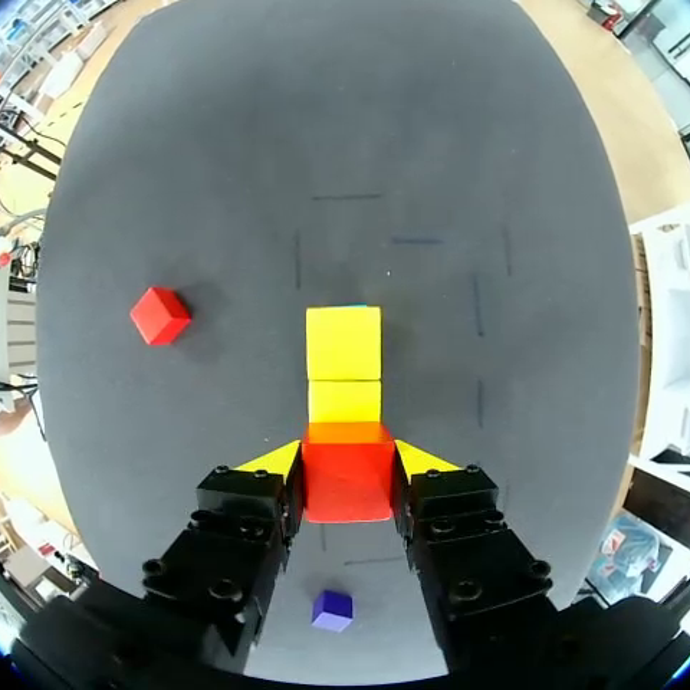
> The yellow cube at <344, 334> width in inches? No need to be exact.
about 1 inch
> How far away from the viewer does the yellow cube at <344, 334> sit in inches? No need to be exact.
about 5 inches
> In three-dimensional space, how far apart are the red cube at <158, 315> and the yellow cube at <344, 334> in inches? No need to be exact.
about 6 inches
